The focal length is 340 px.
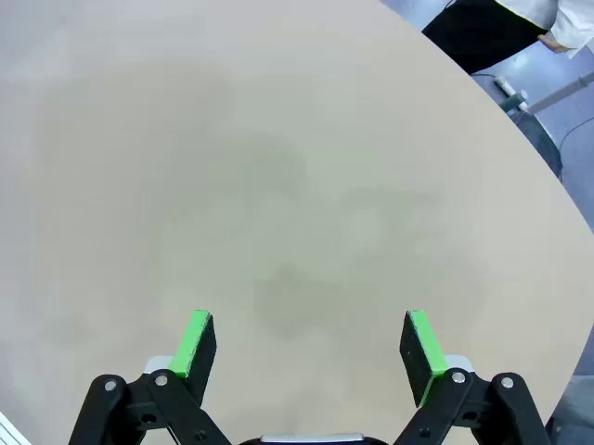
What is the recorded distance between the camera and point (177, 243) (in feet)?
0.821

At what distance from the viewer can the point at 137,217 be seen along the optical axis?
247mm

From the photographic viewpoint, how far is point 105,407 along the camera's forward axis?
0.242 ft

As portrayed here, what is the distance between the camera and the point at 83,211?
0.783 feet

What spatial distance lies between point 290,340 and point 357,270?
0.080 metres

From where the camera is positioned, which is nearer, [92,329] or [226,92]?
[92,329]

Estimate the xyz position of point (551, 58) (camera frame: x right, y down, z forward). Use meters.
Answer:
(1.747, -1.180, 1.611)

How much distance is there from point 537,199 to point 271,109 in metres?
0.314

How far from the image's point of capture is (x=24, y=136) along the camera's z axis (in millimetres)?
232

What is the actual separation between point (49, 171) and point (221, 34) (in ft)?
0.662

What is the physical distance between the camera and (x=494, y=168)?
0.313 metres

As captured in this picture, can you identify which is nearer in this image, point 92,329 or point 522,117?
point 92,329

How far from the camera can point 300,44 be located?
0.947 ft

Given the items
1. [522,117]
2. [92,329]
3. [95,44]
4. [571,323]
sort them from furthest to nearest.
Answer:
[522,117], [571,323], [95,44], [92,329]

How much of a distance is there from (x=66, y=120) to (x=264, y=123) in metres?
0.185

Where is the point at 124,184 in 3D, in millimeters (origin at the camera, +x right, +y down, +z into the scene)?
(-141, -37, 247)

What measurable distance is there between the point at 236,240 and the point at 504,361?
299mm

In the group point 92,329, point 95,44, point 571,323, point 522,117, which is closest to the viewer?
point 92,329

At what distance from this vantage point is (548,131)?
1513mm

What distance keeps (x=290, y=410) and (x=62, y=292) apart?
0.214 meters

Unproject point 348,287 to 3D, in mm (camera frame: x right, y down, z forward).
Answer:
(41, 47, 270)

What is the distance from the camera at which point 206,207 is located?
257 millimetres
